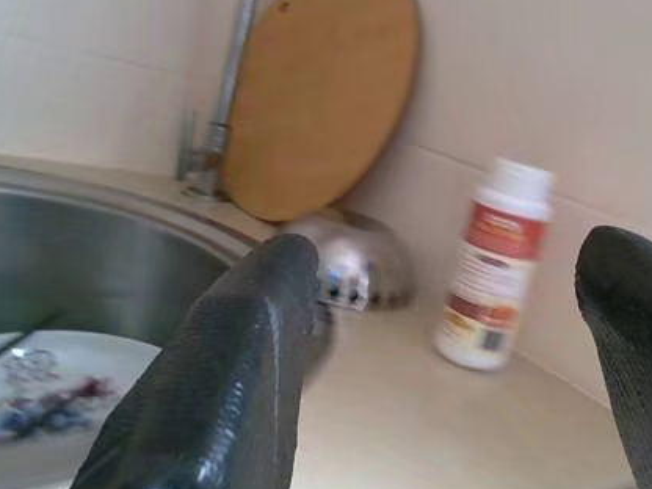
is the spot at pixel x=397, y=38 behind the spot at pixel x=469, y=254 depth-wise yes
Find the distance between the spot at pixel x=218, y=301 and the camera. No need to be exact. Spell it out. three inches
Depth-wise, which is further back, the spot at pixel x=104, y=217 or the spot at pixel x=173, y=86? the spot at pixel x=173, y=86
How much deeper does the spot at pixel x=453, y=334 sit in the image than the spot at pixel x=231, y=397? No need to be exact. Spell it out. fourteen inches
